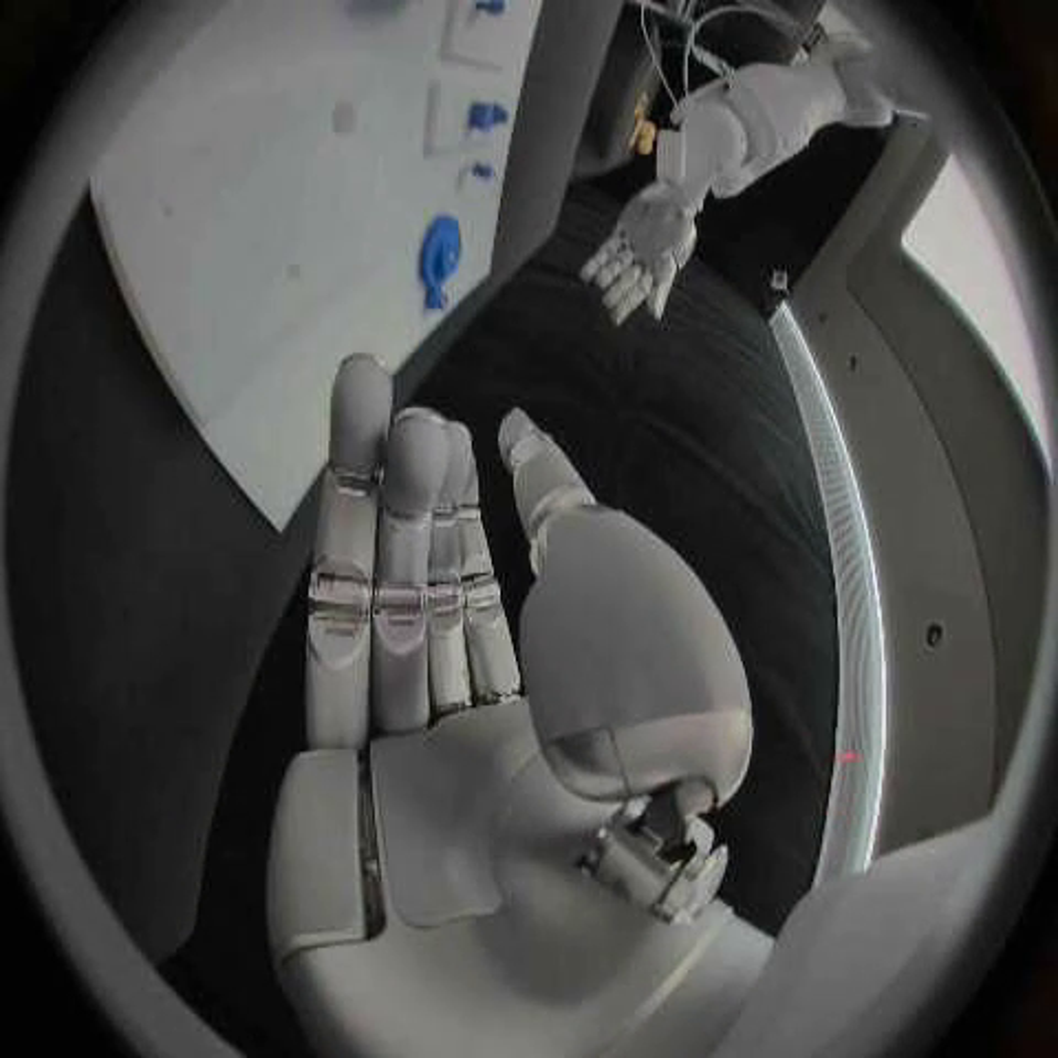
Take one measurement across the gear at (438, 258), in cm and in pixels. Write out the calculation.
Physical size ≈ 8.2 cm
Endpoints: (432, 310), (444, 214)
Apparent size = sqrt((444 - 432)^2 + (310 - 214)^2) = 97 px
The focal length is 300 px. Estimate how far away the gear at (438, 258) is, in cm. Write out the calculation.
Depth = focal length * physical size / apparent size = 300 * 8.2 / 97 = 25.4 cm
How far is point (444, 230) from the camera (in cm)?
21.7
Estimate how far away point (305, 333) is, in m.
0.149
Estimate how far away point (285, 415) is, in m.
0.164
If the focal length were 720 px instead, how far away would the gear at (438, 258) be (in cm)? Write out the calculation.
Depth = focal length * physical size / apparent size = 720 * 8.2 / 97 = 60.9 cm
